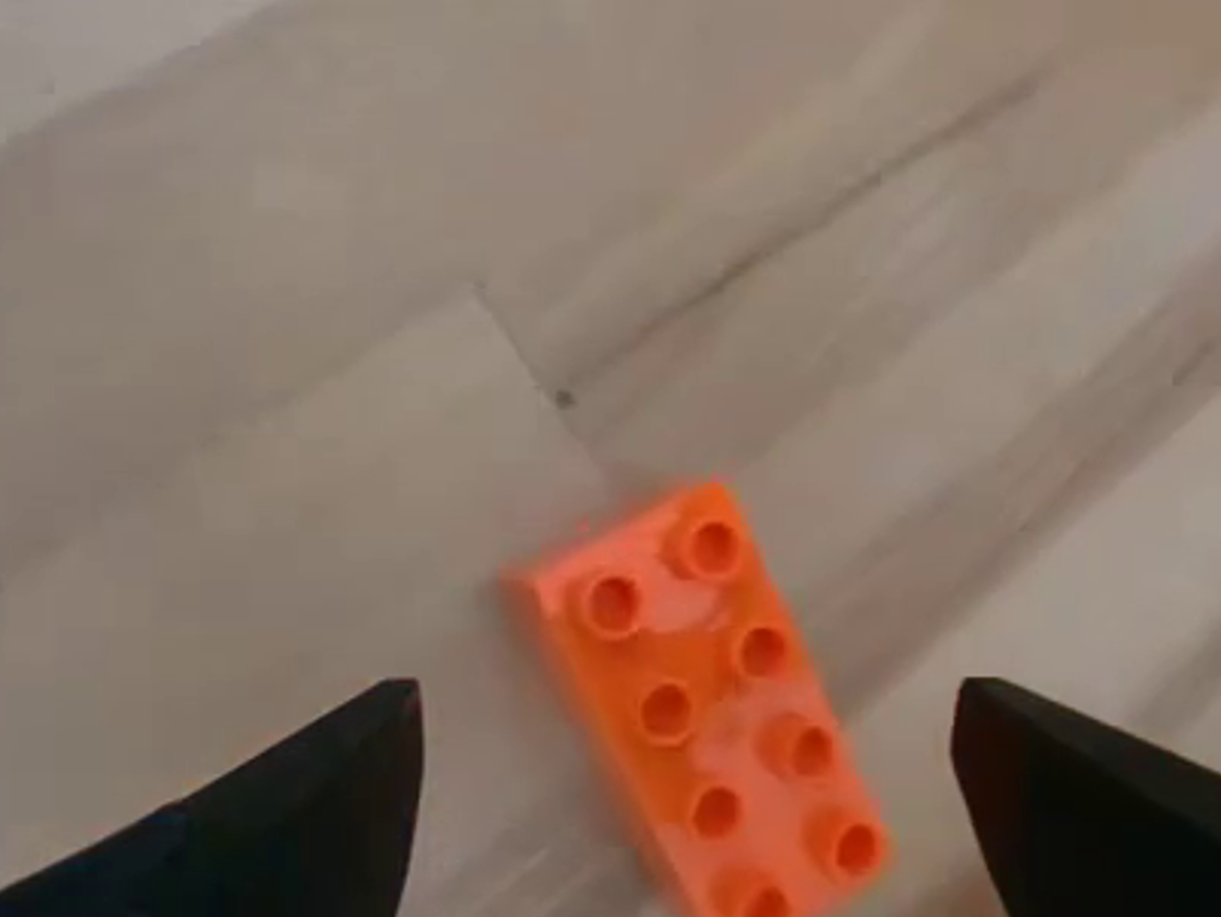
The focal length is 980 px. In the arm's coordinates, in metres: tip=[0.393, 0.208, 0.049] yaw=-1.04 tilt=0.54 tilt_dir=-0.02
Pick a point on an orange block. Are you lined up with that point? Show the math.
Orange block: at (672, 645)
Going straight down, the gripper lands at: (613, 699)
Offset right in the picture ≈ 0.009 m
Offset up in the picture ≈ 0.007 m
Picture right, in the arm's axes = (cos(yaw), sin(yaw)) = (cos(-1.04), sin(-1.04)) = (0.506, -0.862)
Picture up, in the arm's axes = (-sin(yaw), cos(yaw)) = (0.862, 0.506)
Move = offset right × picture right + offset up × picture up = 0.009 × (0.506, -0.862) + 0.007 × (0.862, 0.506) = (0.011, -0.004) m
Goal = tip + move = (0.393, 0.208) + (0.011, -0.004) = (0.404, 0.204) m
Distance to move = √(0.011² + (-0.004)²) = 0.012 m
Lined up (within 0.02 m)? 0.012 < 0.02, so yes
